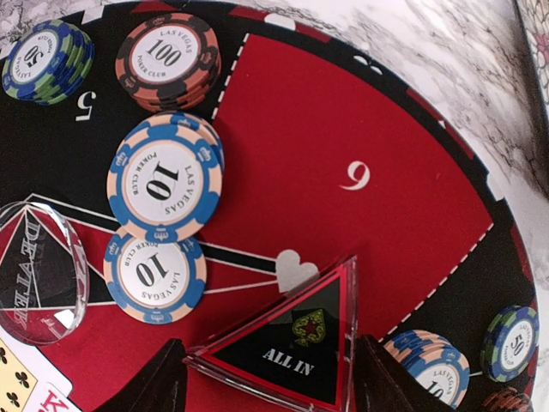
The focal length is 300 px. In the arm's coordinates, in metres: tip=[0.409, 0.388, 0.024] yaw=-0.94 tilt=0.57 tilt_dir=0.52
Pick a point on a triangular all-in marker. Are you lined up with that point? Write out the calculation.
Triangular all-in marker: at (290, 356)
Going straight down, the gripper lands at: (270, 350)
Gap right in the image ≈ 0.007 m
Gap up in the image ≈ -0.003 m
Image right, in the arm's axes = (cos(yaw), sin(yaw)) = (cos(-0.94), sin(-0.94)) = (0.590, -0.808)
Image up, in the arm's axes = (-sin(yaw), cos(yaw)) = (0.808, 0.590)
Move = gap right × image right + gap up × image up = 0.007 × (0.590, -0.808) + (-0.003) × (0.808, 0.590) = (0.002, -0.007) m
Goal = tip + move = (0.409, 0.388) + (0.002, -0.007) = (0.411, 0.381) m
Length of the move = √(0.002² + (-0.007)²) = 0.007 m
Lined up (within 0.02 m)? 0.007 < 0.02, so yes
